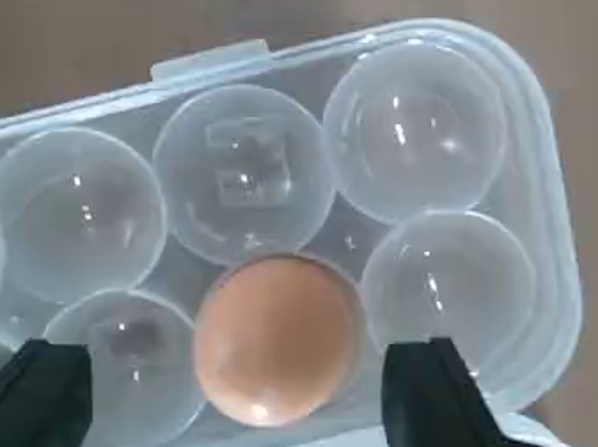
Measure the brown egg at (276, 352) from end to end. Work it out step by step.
Physical span: about 4.3 cm
Edges: (276, 256), (276, 424)
Span in the image = 424 - 256 = 168 px
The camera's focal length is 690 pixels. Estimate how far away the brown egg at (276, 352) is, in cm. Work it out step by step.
Distance from the camera = focal length * physical span / span in the image = 690 * 4.3 / 168 = 17.7 cm
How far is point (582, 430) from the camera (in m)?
0.228
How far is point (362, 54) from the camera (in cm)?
18.1
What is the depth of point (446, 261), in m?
0.202
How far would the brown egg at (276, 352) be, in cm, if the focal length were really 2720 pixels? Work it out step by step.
Distance from the camera = focal length * physical span / span in the image = 2720 * 4.3 / 168 = 69.6 cm
